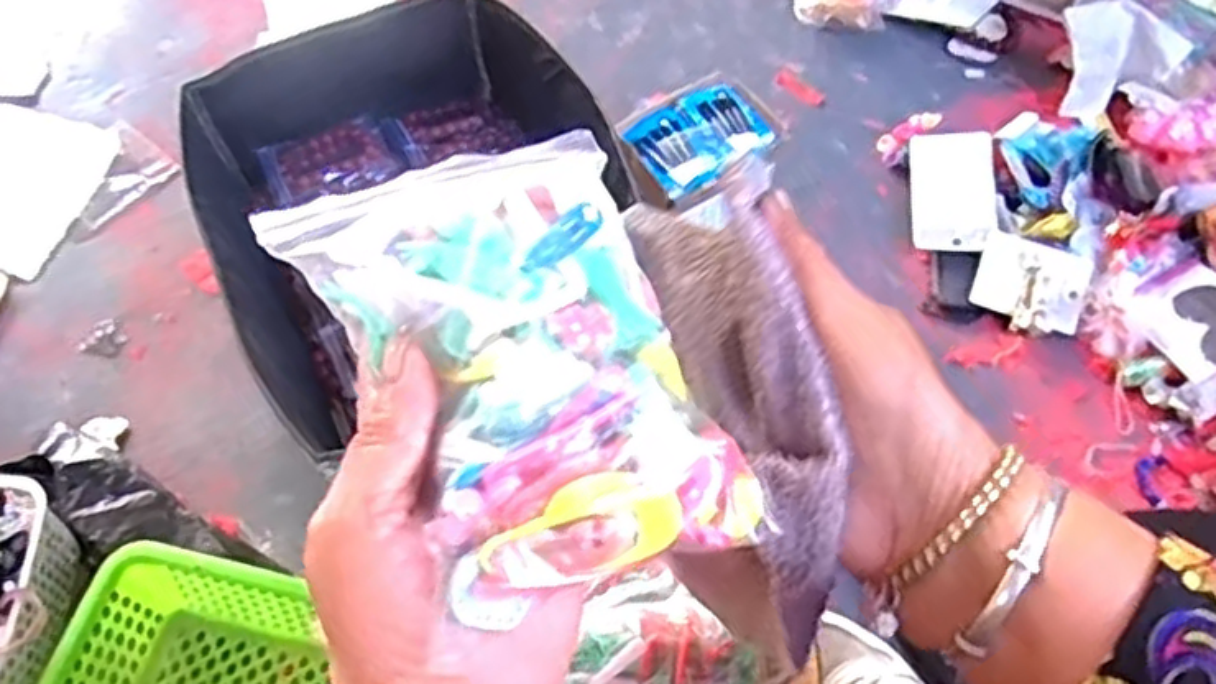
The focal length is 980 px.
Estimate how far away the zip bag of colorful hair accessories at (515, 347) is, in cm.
29.1
